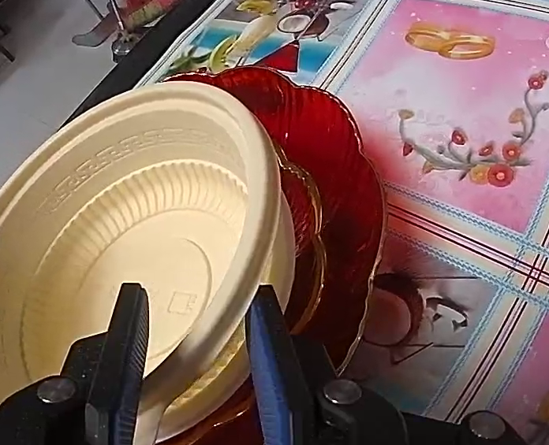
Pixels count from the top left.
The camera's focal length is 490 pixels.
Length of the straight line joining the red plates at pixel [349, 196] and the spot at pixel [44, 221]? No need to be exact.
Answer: Around 0.13 m.
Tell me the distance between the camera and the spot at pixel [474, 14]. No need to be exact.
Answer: Around 0.25 m.
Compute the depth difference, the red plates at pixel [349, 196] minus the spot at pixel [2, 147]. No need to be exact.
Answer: Around -1.88 m.
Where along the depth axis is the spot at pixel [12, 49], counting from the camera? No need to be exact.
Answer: Around 2.73 m.
